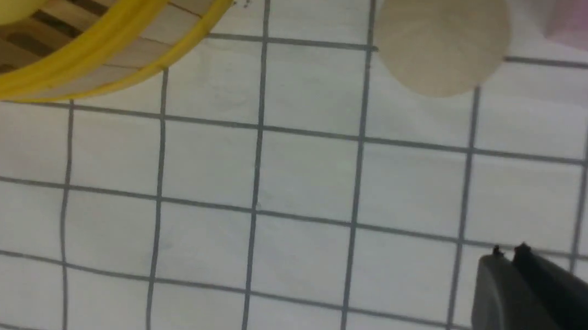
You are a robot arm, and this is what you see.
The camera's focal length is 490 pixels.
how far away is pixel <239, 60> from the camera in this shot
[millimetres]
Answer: 249
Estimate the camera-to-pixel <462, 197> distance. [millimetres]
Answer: 230
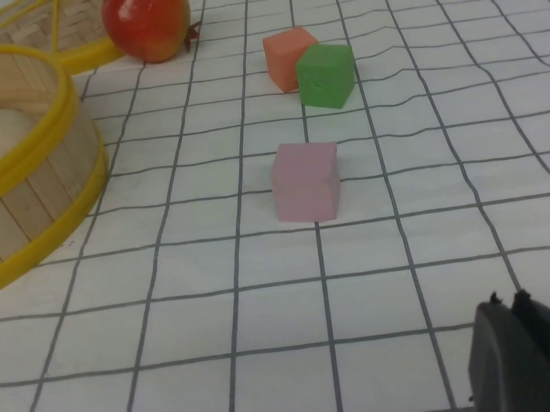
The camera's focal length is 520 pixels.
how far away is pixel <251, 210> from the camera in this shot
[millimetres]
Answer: 336
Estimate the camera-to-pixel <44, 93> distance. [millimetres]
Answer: 420
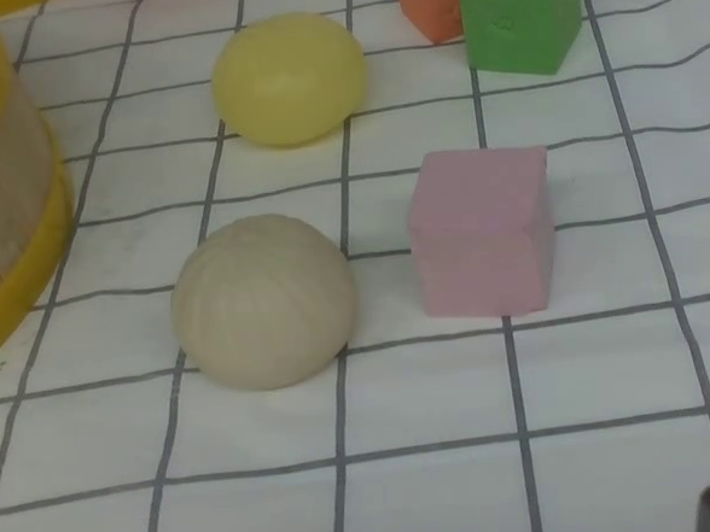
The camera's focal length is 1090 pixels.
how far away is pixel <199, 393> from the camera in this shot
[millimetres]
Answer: 321
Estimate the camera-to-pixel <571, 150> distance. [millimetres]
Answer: 369
